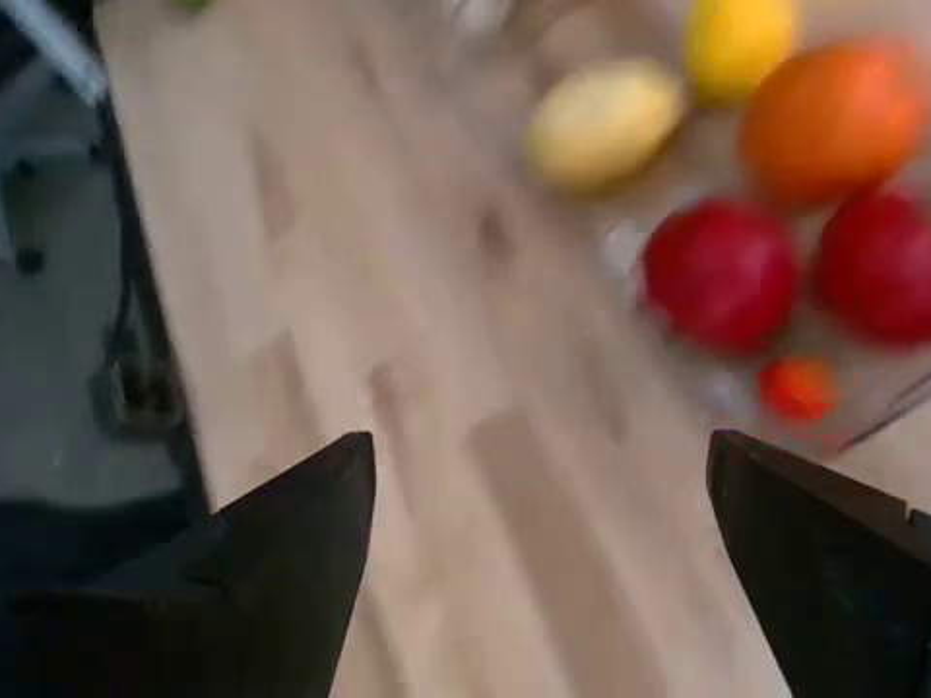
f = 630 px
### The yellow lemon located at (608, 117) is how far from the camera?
31.1 centimeters

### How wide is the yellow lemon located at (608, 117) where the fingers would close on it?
8.0 centimeters

